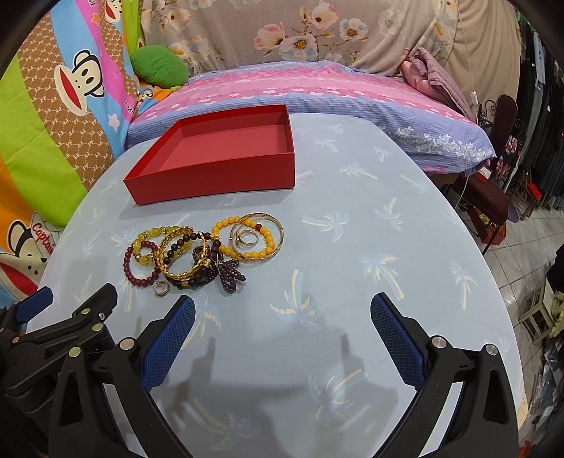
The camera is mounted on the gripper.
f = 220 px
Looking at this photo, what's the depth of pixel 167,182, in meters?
0.253 meters.
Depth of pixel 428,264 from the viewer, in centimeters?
19.2 centimeters.
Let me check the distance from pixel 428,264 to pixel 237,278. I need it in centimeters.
19.5 centimeters.
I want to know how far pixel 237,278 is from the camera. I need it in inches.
7.5 inches.
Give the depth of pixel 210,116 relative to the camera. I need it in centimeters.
40.0 centimeters.
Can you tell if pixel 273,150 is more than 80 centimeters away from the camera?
Nope.
